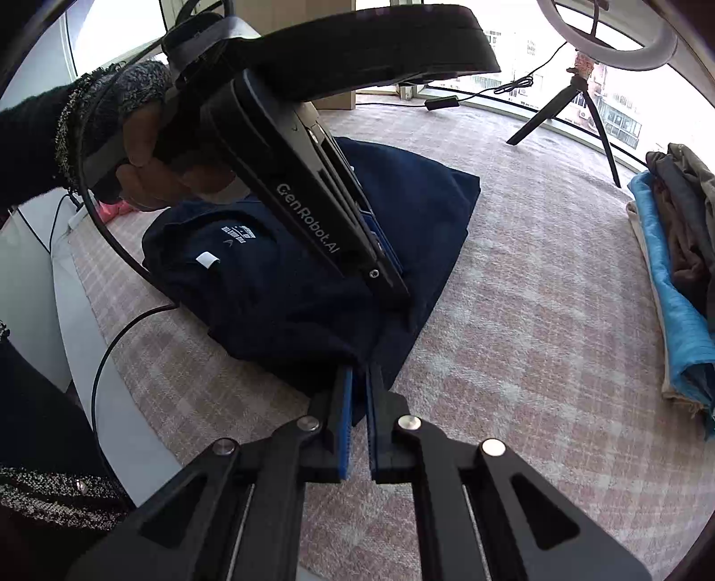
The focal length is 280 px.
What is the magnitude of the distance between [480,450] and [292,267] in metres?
0.16

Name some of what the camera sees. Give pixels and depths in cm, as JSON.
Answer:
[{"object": "half-folded shirt", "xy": [277, 286], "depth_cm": 17.4}]

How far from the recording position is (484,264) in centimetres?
20.3

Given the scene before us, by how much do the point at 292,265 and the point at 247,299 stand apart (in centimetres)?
3.8

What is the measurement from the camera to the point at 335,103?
0.45 m

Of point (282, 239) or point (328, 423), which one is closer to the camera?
point (328, 423)

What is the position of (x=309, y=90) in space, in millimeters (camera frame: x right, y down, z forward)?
(-17, -71, 75)

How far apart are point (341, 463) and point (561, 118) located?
0.70m

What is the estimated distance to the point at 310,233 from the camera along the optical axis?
4.02 inches

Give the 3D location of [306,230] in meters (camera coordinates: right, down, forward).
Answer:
(-0.019, -0.025, 0.101)

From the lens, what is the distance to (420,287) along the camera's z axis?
6.56 inches

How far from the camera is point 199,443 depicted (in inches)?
5.62

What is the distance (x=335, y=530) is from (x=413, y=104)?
64.8cm

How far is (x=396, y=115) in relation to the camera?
418 mm

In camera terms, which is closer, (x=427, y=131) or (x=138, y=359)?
(x=138, y=359)

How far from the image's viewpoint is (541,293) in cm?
18.2

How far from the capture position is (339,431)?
0.08 meters

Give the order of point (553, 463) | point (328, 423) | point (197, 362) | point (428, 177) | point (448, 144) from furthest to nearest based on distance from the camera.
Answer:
point (448, 144)
point (428, 177)
point (197, 362)
point (553, 463)
point (328, 423)
